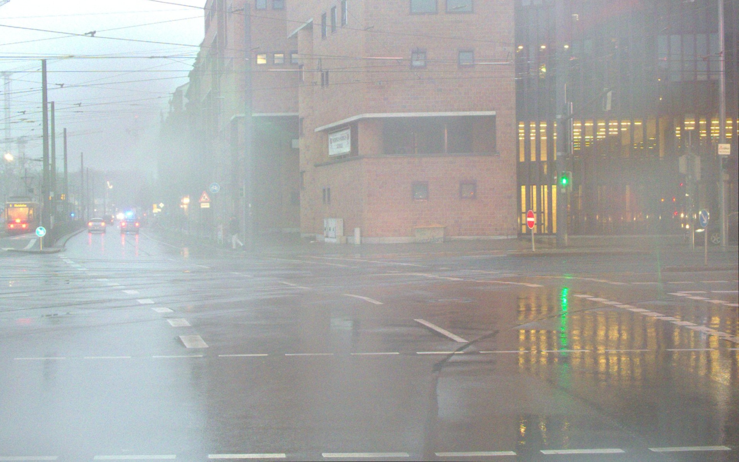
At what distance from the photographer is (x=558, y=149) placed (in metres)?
66.1

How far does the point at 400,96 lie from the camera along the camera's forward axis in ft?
219

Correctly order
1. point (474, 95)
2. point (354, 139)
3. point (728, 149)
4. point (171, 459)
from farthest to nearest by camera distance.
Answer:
point (354, 139) → point (474, 95) → point (728, 149) → point (171, 459)

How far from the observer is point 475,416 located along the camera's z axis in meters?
9.90

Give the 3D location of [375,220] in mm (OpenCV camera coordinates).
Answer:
(433, -308, 66957)

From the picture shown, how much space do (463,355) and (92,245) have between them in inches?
1781

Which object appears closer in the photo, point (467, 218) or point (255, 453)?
point (255, 453)

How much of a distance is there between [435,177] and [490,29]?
7883mm

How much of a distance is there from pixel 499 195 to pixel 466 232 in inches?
98.6

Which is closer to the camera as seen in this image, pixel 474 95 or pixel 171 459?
pixel 171 459

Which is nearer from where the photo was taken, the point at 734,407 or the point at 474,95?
the point at 734,407

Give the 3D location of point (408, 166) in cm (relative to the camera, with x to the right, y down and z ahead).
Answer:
(209, -302, 6674)

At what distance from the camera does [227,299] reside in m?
79.1

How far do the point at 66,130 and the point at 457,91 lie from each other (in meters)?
20.1

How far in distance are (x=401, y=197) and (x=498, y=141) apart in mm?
6071

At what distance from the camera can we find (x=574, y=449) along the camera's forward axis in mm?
8454

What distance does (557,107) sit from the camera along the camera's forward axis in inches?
2606

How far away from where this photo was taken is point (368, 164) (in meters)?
68.0

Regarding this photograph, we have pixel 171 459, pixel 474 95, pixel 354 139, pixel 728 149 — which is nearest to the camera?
pixel 171 459

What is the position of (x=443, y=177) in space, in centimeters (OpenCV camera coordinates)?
(388, -244, 6656)

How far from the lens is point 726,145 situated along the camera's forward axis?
4183cm

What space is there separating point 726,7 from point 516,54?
2511 centimetres

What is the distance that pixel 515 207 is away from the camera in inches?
2614
